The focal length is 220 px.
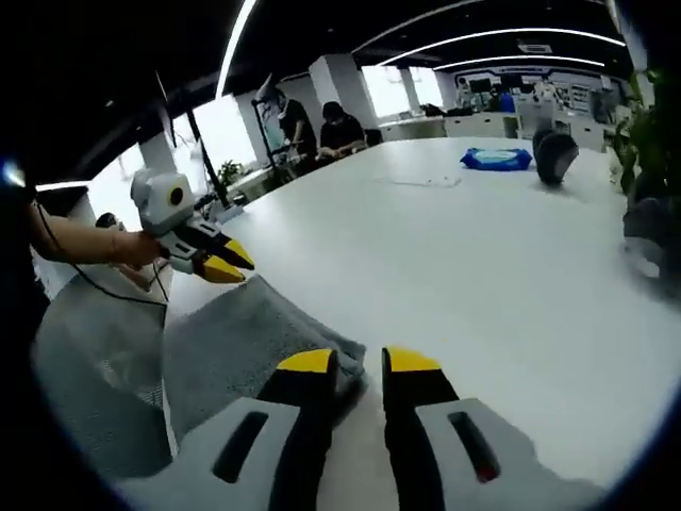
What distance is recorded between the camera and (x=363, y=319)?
0.655 ft

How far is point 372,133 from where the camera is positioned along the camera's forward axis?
3.28 meters

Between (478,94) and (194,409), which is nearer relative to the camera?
(194,409)

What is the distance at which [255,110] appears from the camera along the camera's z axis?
5.605 ft

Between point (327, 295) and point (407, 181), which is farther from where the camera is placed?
point (407, 181)

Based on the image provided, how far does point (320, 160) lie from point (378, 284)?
2.39 metres

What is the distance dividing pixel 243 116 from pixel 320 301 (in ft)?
16.85

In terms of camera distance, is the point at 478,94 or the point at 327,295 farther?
the point at 478,94

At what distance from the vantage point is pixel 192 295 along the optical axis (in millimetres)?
341

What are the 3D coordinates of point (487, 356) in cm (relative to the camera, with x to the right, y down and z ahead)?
(9.8, 7.9, 12.9)

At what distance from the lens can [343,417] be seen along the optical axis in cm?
12.4

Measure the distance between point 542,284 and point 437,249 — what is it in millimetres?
130

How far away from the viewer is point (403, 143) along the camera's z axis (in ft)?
3.40

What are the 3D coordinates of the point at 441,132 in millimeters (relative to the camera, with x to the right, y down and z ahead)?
(1217, -1591, 2652)

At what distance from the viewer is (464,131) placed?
7.196ft

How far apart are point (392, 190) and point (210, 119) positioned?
4.90 m

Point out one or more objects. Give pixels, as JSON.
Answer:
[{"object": "towel", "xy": [239, 341]}]

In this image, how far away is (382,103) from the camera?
482.6cm
